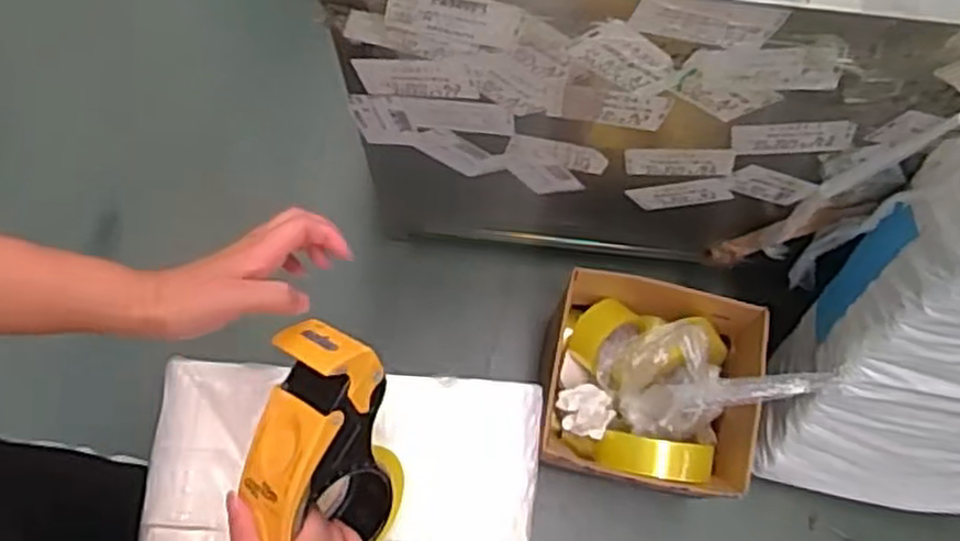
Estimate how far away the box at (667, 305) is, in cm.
118.9
